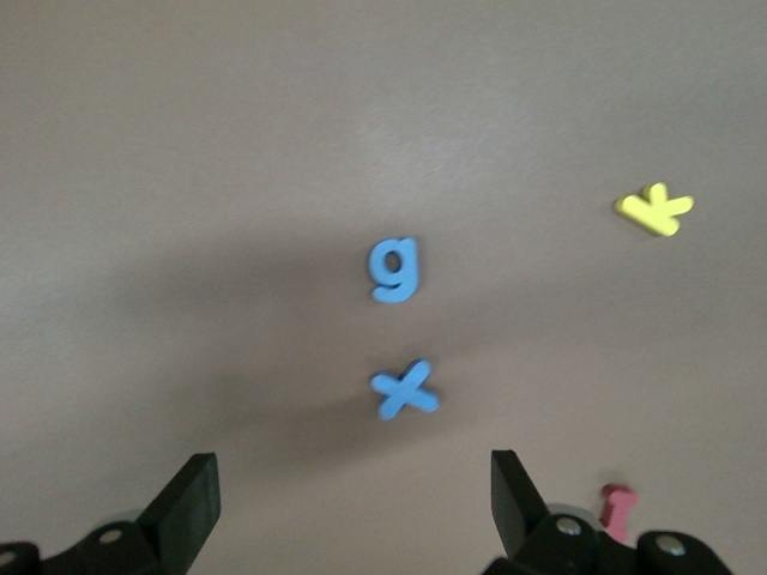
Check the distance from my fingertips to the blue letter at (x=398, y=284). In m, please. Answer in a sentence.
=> Measured from the fingertips, the blue letter at (x=398, y=284) is 0.100 meters away.
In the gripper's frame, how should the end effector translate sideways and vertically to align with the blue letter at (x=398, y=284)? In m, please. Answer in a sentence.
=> To center the blue letter at (x=398, y=284) on the tool axis, the gripper moves 0.018 meters right and 0.053 meters up.
